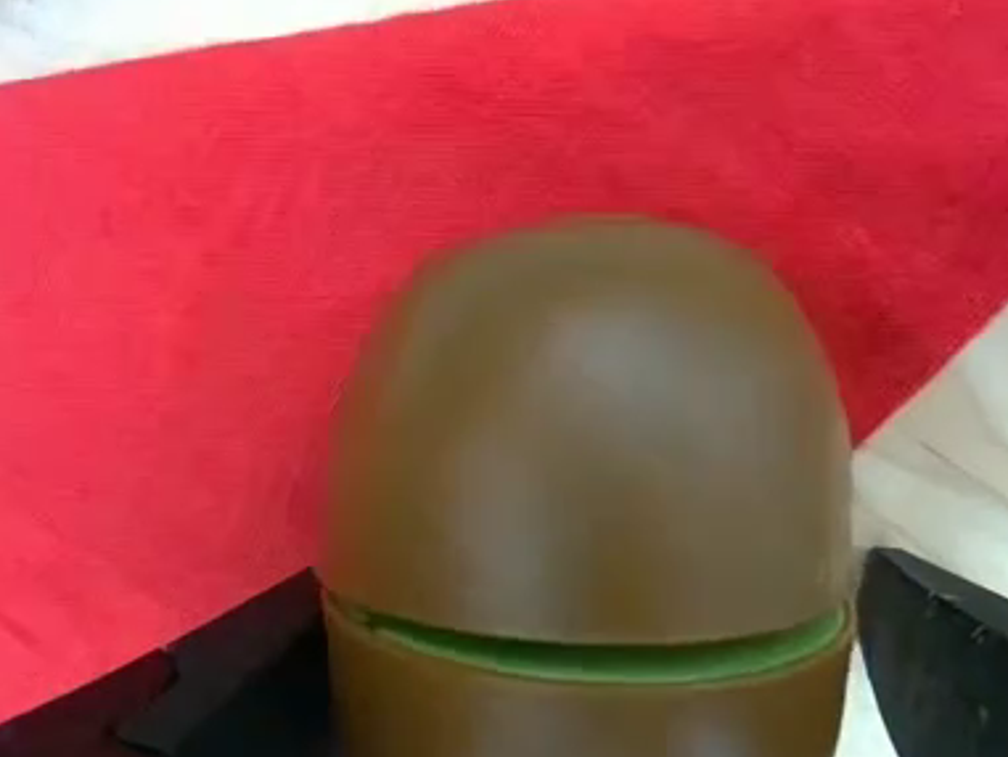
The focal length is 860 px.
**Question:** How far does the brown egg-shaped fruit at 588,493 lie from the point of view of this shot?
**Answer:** 2.7 in

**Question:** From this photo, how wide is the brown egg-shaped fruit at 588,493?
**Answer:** 1.8 in

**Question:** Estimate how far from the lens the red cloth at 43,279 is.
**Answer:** 4.0 in

